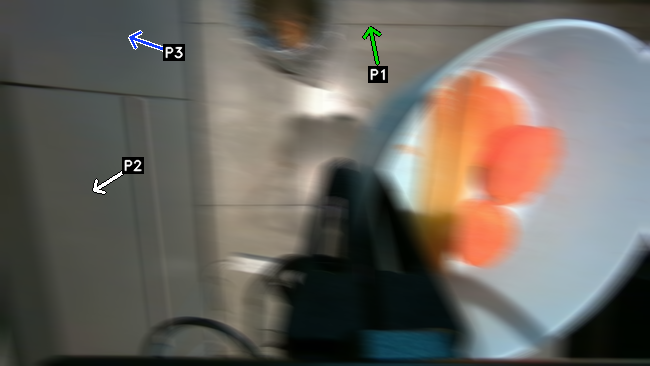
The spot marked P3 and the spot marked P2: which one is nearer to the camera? the spot marked P2
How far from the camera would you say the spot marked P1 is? 104.0cm
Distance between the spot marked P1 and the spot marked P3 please 69.2cm
